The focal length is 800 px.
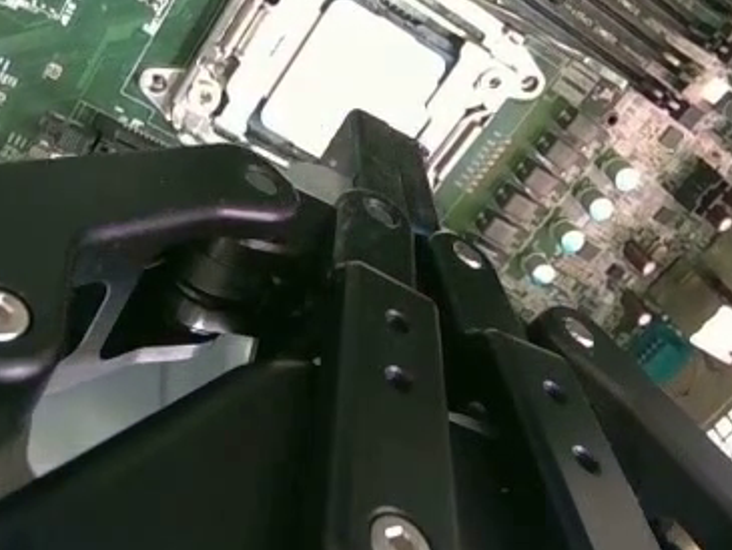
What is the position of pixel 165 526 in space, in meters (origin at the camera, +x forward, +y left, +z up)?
(0.067, 0.017, -0.021)

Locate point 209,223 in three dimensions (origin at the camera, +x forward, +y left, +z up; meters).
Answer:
(0.103, 0.020, 0.007)

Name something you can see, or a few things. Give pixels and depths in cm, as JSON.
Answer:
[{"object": "cpu", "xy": [361, 71], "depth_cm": 22.0}]

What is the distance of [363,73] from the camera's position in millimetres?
220

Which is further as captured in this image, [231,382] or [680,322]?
[680,322]

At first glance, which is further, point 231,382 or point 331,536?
point 231,382

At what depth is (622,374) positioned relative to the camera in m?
0.118

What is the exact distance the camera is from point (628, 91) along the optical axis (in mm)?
248

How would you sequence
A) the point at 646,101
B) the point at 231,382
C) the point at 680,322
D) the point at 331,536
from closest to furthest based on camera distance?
the point at 331,536 < the point at 231,382 < the point at 646,101 < the point at 680,322

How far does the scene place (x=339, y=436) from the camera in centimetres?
7.6

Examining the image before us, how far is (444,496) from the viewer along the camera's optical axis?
0.075 meters

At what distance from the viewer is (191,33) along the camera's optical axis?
213mm

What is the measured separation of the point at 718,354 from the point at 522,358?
201 mm

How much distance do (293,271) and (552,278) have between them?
0.173 metres

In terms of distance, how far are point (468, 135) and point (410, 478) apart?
0.583 feet

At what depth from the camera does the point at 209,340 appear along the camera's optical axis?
0.114 m

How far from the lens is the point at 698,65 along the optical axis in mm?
232
